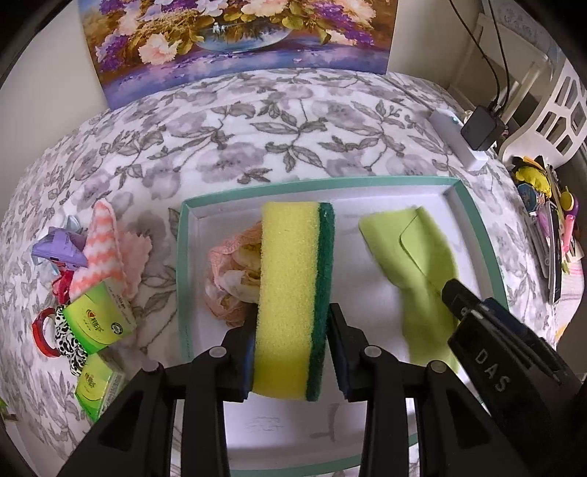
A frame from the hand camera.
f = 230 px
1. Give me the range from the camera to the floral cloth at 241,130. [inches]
roughly 10 in
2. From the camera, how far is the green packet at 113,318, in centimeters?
roughly 13 cm
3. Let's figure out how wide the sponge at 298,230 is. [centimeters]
roughly 3 cm
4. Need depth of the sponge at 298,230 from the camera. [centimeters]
roughly 9 cm
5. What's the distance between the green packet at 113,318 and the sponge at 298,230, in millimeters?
roughly 159 mm
